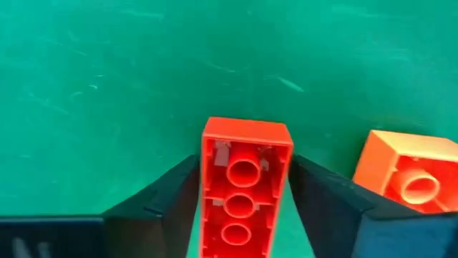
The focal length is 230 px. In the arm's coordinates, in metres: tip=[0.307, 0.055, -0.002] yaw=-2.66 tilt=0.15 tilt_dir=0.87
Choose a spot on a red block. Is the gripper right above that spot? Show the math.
Red block: at (242, 193)
Where the gripper would land: (250, 168)
Error right in the picture: about -0.002 m
Error up in the picture: about -0.001 m
Picture right, in the arm's axes = (cos(yaw), sin(yaw)) = (cos(-2.66), sin(-2.66)) = (-0.886, -0.463)
Picture up, in the arm's axes = (-sin(yaw), cos(yaw)) = (0.463, -0.886)
Move = error right * picture right + error up * picture up = -0.002 * (-0.886, -0.463) + (-0.001) * (0.463, -0.886) = (0.001, 0.002) m
New position = tip + move = (0.307, 0.055) + (0.001, 0.002) = (0.308, 0.057) m
Length of the move = sqrt(0.001^2 + 0.002^2) = 0.002 m
Lined up (within 0.02 m)? 0.002 < 0.02, so yes
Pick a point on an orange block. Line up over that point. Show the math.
Orange block: at (402, 175)
Where the gripper would land: (250, 168)
Error right in the picture: about 0.062 m
Error up in the picture: about 0.007 m (as if seen from straight overhead; perspective puts the point's pixel below the landing spot)
Picture right, in the arm's axes = (cos(yaw), sin(yaw)) = (cos(-2.66), sin(-2.66)) = (-0.886, -0.463)
Picture up, in the arm's axes = (-sin(yaw), cos(yaw)) = (0.463, -0.886)
Move = error right * picture right + error up * picture up = 0.062 * (-0.886, -0.463) + 0.007 * (0.463, -0.886) = (-0.052, -0.035) m
New position = tip + move = (0.307, 0.055) + (-0.052, -0.035) = (0.255, 0.020) m
Length of the move = sqrt((-0.052)^2 + (-0.035)^2) = 0.063 m
Lined up to begin with (within 0.02 m)? 0.063 >= 0.02, so no
